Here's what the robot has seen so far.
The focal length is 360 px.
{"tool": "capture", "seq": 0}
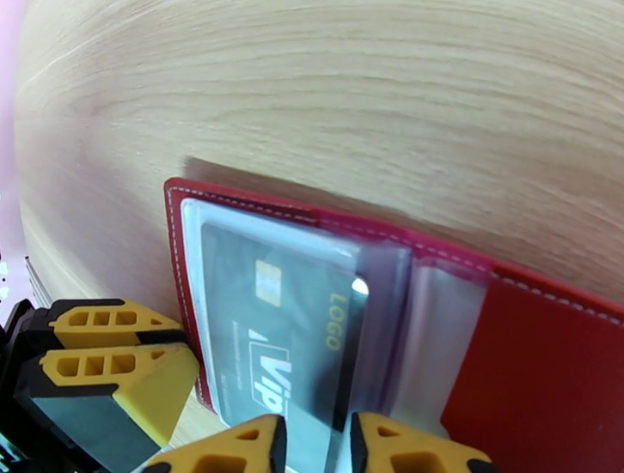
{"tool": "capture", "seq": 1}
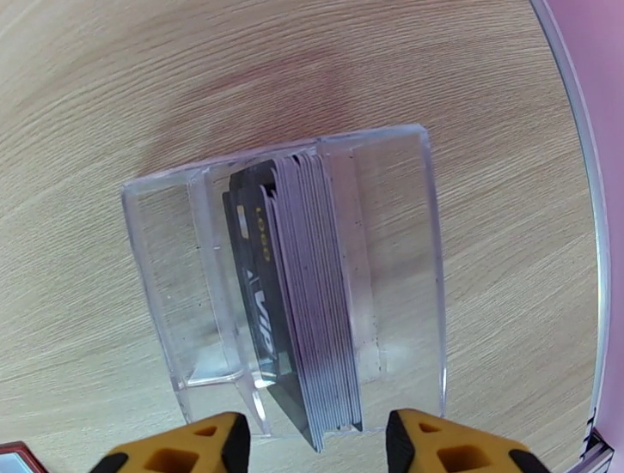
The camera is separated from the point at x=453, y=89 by 16.0 cm.
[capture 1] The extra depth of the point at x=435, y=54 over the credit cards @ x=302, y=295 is 5.8 cm.
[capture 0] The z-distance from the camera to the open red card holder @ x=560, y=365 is 5.5 cm.
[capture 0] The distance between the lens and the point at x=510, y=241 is 6.4 cm.
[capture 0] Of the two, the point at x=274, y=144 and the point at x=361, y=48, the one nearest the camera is the point at x=361, y=48.
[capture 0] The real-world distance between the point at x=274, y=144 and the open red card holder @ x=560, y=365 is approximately 8.6 cm.
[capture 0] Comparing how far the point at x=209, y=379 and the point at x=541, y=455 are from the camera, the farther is the point at x=209, y=379.
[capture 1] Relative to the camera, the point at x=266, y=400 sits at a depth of 17.4 cm.
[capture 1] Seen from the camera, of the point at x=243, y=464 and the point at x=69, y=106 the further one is the point at x=69, y=106.
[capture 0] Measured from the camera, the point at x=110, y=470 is 11.0 cm away.
